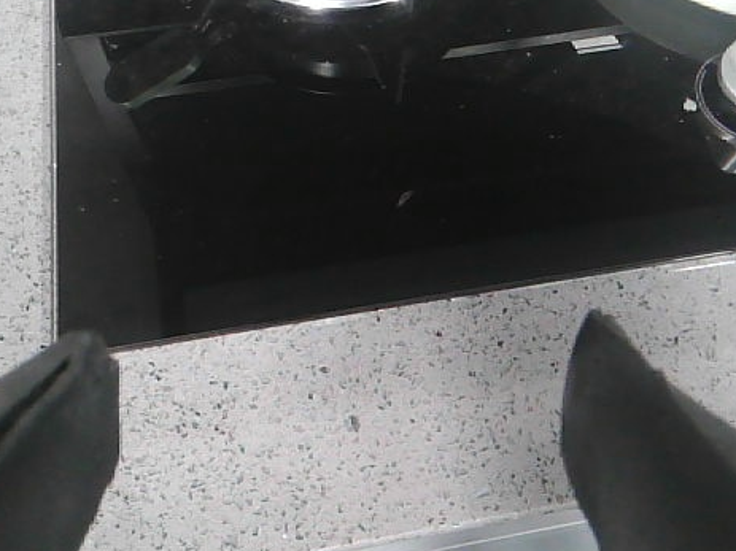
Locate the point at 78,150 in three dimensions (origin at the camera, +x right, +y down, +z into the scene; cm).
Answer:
(-12.7, -5.5, 33.8)

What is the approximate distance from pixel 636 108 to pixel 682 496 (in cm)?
29.8

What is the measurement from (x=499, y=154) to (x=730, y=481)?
275mm

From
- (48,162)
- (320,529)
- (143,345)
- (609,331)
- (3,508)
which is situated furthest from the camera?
(48,162)

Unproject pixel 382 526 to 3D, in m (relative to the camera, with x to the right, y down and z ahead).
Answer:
(0.005, 0.089, 0.286)

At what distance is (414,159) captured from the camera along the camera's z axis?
340 mm

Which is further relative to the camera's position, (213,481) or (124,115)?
(124,115)

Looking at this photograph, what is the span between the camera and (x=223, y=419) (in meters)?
0.297

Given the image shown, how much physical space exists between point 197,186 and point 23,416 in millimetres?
256

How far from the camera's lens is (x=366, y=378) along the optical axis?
306mm

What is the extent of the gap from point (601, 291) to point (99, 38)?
0.839ft

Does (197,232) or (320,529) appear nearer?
(320,529)

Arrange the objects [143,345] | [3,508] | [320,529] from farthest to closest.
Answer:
[143,345], [320,529], [3,508]

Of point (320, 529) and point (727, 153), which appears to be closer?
point (320, 529)

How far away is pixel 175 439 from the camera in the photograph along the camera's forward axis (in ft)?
0.964

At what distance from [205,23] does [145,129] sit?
2.55 inches

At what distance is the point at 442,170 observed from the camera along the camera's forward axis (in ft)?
1.110

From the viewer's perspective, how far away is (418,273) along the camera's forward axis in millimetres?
319

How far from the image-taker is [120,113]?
0.347 m

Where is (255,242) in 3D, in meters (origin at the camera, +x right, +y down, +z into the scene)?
(-0.047, -0.014, 0.323)

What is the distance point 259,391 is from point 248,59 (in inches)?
6.19

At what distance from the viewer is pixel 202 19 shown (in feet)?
1.209

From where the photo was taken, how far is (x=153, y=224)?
0.325 meters
